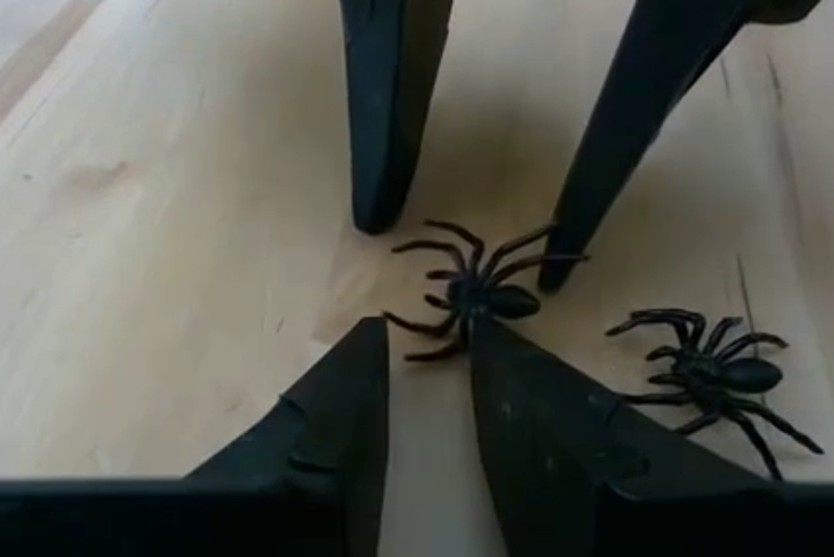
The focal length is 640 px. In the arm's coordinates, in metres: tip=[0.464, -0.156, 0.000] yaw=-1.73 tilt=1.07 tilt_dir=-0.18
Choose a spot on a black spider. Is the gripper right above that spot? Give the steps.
Black spider: pixel (711, 374)
Spot straight below the gripper: (430, 357)
Error right in the picture ≈ 0.046 m
Error up in the picture ≈ -0.006 m
Picture right, in the arm's axes = (cos(yaw), sin(yaw)) = (cos(-1.73), sin(-1.73)) = (-0.159, -0.987)
Picture up, in the arm's axes = (-sin(yaw), cos(yaw)) = (0.987, -0.159)
Move = error right × picture right + error up × picture up = 0.046 × (-0.159, -0.987) + (-0.006) × (0.987, -0.159) = (-0.013, -0.044) m
New position = tip + move = (0.464, -0.156) + (-0.013, -0.044) = (0.451, -0.200) m
Distance to move = √((-0.013)² + (-0.044)²) = 0.046 m
Lined up (within 0.02 m)? 0.046 ≥ 0.02, so no
